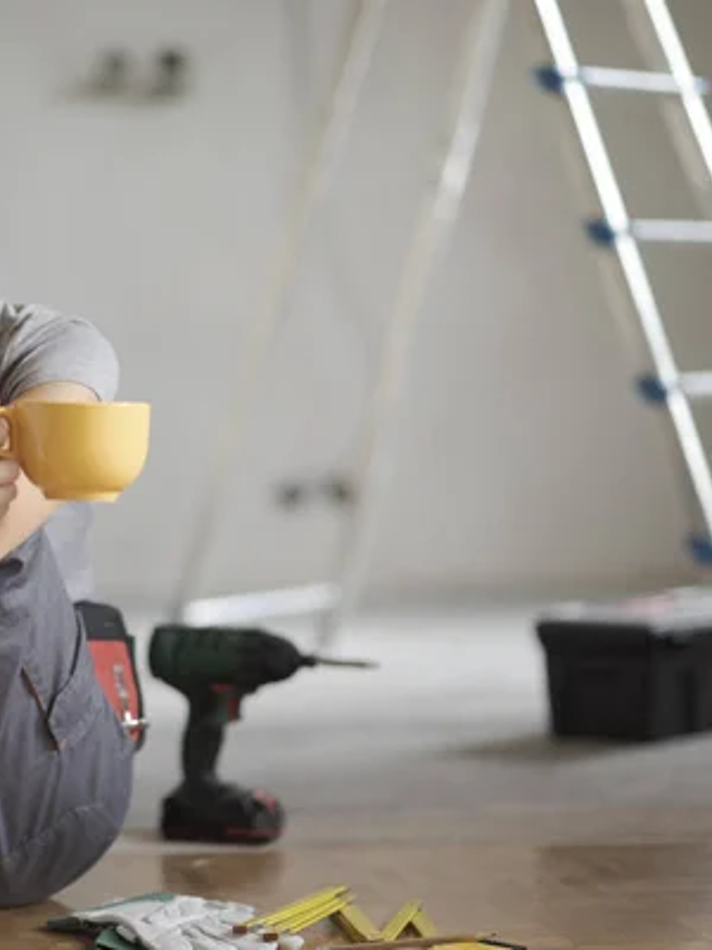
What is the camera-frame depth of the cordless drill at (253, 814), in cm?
248.8
